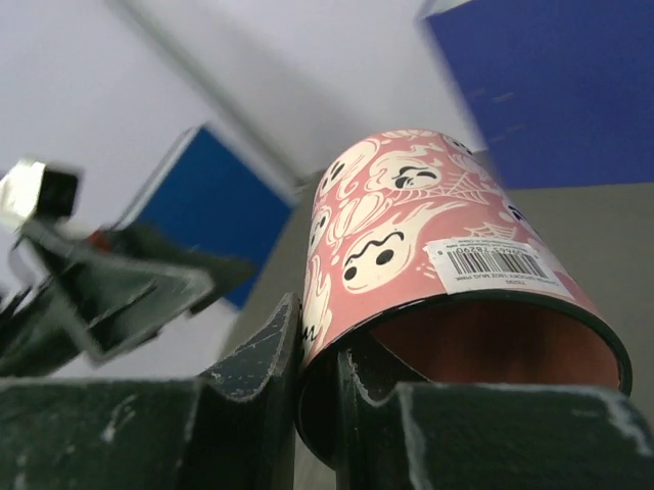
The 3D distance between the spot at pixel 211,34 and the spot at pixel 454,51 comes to 484 mm.
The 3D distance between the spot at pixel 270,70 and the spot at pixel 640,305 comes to 692 mm.
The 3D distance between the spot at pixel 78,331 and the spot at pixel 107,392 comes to 248 mm.
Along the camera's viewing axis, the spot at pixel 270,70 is 764 mm out.
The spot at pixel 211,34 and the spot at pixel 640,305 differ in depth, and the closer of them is the spot at pixel 640,305.
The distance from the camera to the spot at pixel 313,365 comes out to 98 mm.
